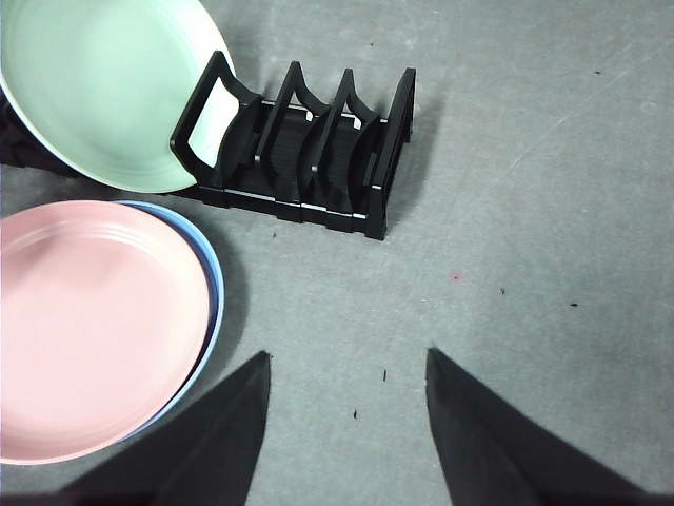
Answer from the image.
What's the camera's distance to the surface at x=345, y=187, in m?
0.404 m

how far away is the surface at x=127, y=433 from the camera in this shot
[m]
0.318 m

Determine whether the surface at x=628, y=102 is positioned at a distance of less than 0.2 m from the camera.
No

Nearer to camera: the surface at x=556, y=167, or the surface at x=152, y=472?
The surface at x=152, y=472

